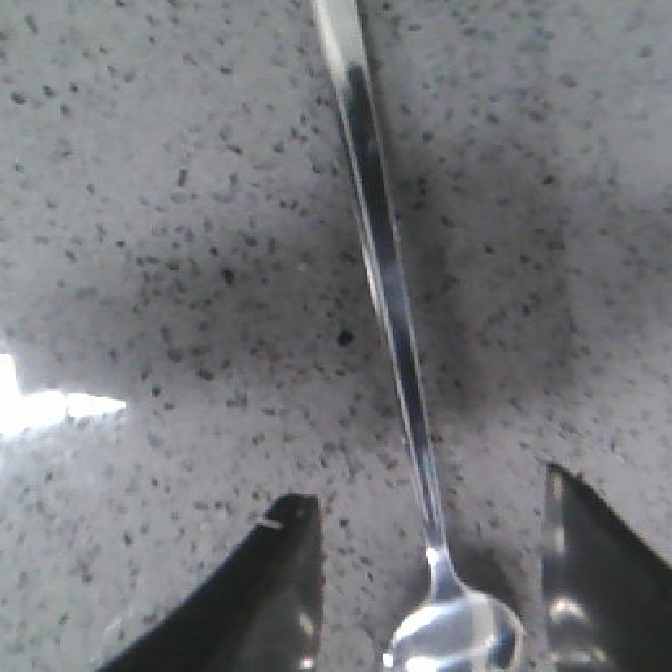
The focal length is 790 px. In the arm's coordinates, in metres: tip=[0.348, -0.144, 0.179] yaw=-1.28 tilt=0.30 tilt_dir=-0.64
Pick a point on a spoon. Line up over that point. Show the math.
Spoon: pixel (451, 658)
Spot straight below the gripper: (372, 430)
Gap right in the picture ≈ 0.016 m
Gap up in the picture ≈ -0.058 m
Picture right, in the arm's axes = (cos(yaw), sin(yaw)) = (cos(-1.28), sin(-1.28)) = (0.287, -0.958)
Picture up, in the arm's axes = (-sin(yaw), cos(yaw)) = (0.958, 0.287)
Move = gap right × picture right + gap up × picture up = 0.016 × (0.287, -0.958) + (-0.058) × (0.958, 0.287) = (-0.051, -0.032) m
Target = tip + move = (0.348, -0.144) + (-0.051, -0.032) = (0.297, -0.176) m
Distance to move = √((-0.051)² + (-0.032)²) = 0.060 m
Already lined up (within 0.02 m)? 0.060 ≥ 0.02, so no
